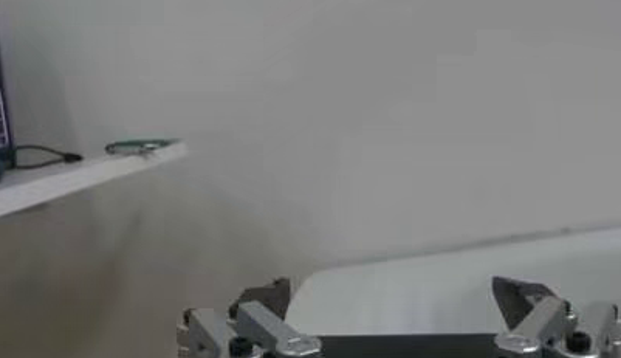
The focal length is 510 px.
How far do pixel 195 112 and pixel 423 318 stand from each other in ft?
1.407

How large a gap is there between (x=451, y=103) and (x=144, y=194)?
46.3cm

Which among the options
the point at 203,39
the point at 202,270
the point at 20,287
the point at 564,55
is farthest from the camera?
the point at 20,287

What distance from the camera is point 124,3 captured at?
733 millimetres

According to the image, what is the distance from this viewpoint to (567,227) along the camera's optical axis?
629 mm

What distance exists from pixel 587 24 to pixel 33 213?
84.1cm

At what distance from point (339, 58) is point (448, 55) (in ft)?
0.462

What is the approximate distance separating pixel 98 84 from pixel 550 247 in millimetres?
659

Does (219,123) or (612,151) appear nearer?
(612,151)

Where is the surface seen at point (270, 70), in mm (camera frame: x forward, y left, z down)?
(695, 52, -146)

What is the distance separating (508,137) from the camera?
0.628m

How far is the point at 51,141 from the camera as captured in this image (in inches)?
31.74

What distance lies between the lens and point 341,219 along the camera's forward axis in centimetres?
70.8

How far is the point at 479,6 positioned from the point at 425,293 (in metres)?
0.353

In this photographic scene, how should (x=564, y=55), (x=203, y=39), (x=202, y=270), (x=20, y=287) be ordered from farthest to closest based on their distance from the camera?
(x=20, y=287) → (x=202, y=270) → (x=203, y=39) → (x=564, y=55)

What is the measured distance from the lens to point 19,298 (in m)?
0.875

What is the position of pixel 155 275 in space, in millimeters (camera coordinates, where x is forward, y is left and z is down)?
(803, 231, 145)

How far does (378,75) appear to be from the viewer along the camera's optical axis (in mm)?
657

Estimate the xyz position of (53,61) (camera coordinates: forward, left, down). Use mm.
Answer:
(780, 371, -172)

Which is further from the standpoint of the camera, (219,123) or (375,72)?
(219,123)

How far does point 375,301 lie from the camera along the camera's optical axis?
561 mm

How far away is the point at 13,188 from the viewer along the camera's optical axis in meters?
0.405
